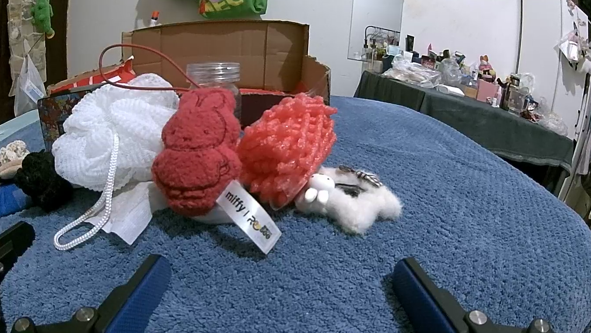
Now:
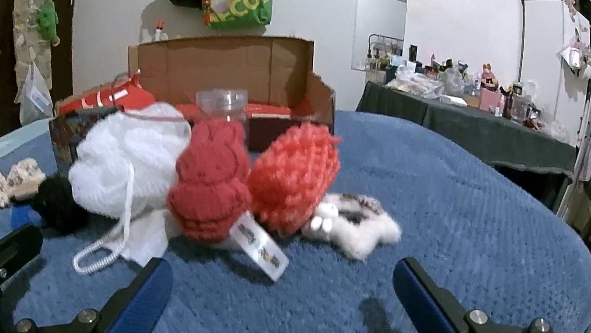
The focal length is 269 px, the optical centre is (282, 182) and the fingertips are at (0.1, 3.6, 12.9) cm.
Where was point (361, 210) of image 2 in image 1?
[359, 183]
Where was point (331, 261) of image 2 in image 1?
[328, 235]
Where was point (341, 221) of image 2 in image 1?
[338, 192]
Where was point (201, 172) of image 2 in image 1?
[187, 137]
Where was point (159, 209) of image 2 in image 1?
[145, 181]
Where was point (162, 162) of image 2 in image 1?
[149, 132]
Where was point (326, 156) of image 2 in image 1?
[321, 125]
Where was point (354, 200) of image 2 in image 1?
[352, 173]
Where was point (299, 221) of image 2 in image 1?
[293, 190]
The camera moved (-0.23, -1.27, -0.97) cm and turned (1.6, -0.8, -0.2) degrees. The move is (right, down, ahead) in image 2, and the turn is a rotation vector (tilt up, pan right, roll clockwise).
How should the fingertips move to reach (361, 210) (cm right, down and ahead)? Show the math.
Same point in image 1: (359, 183)
Lens distortion: small
Without the rotation = (359, 183) rotated by (-1.6, 0.8, 0.2) degrees = (363, 191)
Parallax in y = 191 - 210 = -19 px
Pixels from centre = 191 - 182 = 9 px
Depth = (focal length × move down - pixels from centre × move ahead) / parallax = (269 × (-1.27) - 9 × (-0.97)) / (-19) = (-341.63 - (-8.73)) / (-19) = -332.9 / (-19) = 17.5 cm
Right of the camera ≈ 5.3 cm
Down from the camera ≈ 1.8 cm
From the fingertips = (right, down, depth) - fingertips = (5.3, 1.8, 17.5) - (0.1, 3.6, 12.9) = (5.2, -1.8, 4.6) cm
Would the fingertips close on that exact spot? no
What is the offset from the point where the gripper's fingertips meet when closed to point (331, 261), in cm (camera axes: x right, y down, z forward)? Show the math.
Same point in image 1: (328, 235)
Lens distortion: too large to triangulate
Depth ≈ 14.0 cm
Right of the camera ≈ 2.7 cm
Down from the camera ≈ 4.3 cm
From the fingertips = (right, down, depth) - fingertips = (2.7, 4.3, 14.0) - (0.1, 3.6, 12.9) = (2.6, 0.7, 1.1) cm
Would the fingertips close on that exact spot? maybe
